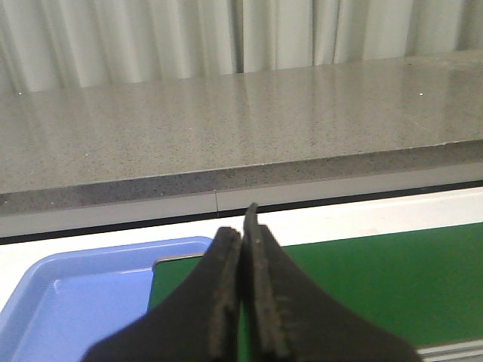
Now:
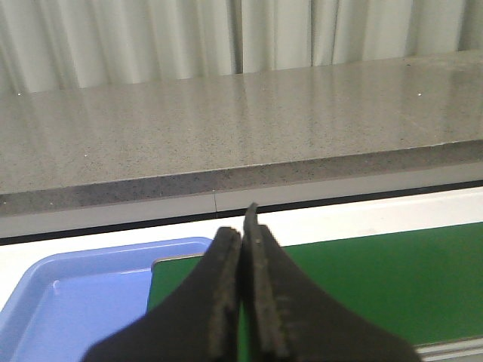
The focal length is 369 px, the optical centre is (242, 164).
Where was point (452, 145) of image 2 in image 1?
[454, 145]
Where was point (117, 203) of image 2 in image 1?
[118, 202]
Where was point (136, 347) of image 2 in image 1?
on the gripper
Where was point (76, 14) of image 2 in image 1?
[77, 13]
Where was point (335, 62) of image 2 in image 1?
[336, 62]
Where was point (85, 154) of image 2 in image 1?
[86, 153]
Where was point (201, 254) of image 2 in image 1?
[201, 254]
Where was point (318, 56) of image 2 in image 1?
[319, 56]
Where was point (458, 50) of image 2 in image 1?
[459, 49]
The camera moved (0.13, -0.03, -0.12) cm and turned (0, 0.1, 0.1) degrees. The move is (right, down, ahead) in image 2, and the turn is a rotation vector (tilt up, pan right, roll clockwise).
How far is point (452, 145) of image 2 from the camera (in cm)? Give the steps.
Match in image 1: (454, 145)
Lens distortion: small
With the camera's turn undone = (454, 145) rotated by (0, -0.1, -0.1) degrees = (453, 145)
Disparity in x = 453 - 452 = 1 px, too small to triangulate
Depth ≈ 60.7 cm
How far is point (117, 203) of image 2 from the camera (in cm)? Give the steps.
Match in image 1: (118, 202)
Lens distortion: small
With the camera's turn undone = (118, 202) rotated by (0, -0.1, -0.1) degrees = (117, 202)
Disparity in y = 202 - 203 = -1 px, too small to triangulate
Depth ≈ 60.3 cm
